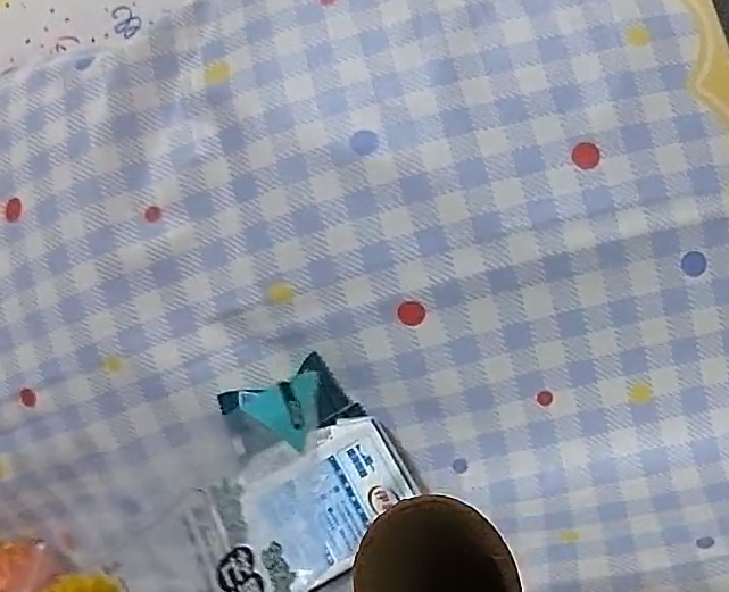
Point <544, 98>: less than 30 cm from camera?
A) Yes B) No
B
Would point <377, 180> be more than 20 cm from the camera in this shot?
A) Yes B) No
A
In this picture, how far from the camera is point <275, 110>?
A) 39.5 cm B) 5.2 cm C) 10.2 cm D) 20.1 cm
A
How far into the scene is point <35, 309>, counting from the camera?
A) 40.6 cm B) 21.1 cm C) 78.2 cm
A
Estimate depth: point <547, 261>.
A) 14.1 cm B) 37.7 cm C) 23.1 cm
B
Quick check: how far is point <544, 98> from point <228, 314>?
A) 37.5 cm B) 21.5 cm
B
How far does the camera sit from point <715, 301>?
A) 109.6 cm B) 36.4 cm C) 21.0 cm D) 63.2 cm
B
